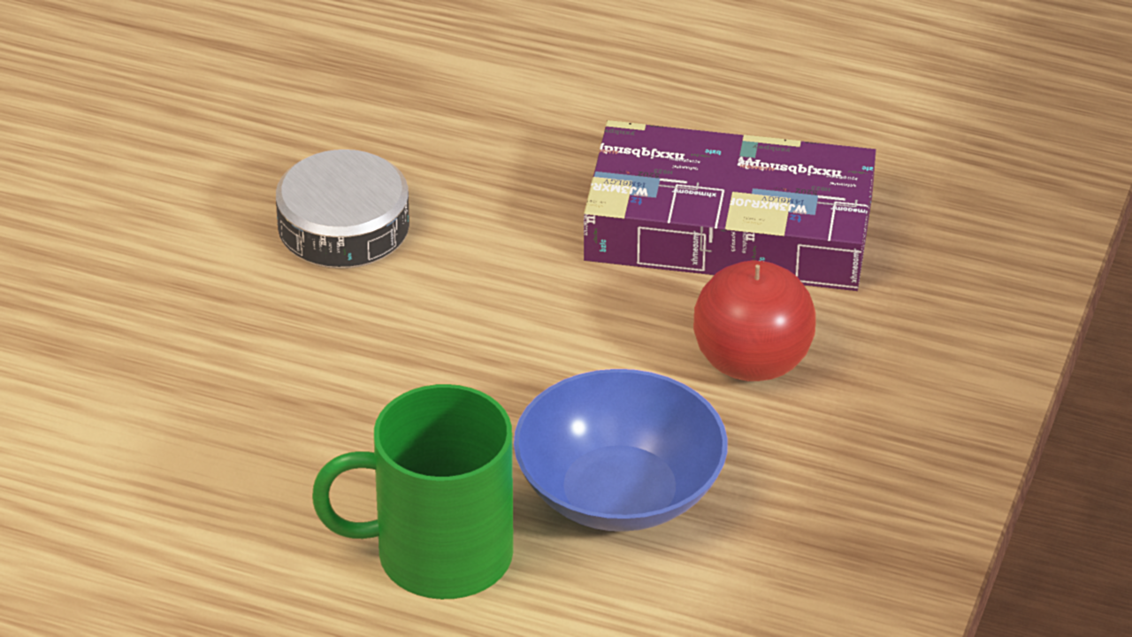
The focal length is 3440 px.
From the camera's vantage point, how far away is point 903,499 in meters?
2.045

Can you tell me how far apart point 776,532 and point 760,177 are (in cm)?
27.8

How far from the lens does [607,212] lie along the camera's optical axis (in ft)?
7.132

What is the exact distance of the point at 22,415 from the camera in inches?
82.47

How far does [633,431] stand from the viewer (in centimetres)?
207.2

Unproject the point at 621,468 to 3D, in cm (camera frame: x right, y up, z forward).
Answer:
(3.3, -9.0, 205.7)

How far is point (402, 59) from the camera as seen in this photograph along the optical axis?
7.728 feet

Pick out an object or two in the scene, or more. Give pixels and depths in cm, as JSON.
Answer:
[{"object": "mug", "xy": [431, 513], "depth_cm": 193.6}, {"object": "box", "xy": [729, 203], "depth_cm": 218.1}]

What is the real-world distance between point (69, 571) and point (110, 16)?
1.742 ft

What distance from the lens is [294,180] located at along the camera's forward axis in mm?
2205

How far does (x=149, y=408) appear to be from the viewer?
82.67 inches

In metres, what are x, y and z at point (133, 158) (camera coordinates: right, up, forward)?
(-0.286, 0.106, 2.276)

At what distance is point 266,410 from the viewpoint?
209.9 centimetres

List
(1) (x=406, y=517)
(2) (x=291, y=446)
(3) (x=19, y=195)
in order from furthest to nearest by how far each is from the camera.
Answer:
(3) (x=19, y=195), (2) (x=291, y=446), (1) (x=406, y=517)

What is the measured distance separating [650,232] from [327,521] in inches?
12.76

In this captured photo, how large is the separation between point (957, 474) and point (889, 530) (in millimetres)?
64

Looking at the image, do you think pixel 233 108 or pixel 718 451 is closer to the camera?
pixel 718 451

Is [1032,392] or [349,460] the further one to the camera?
[1032,392]
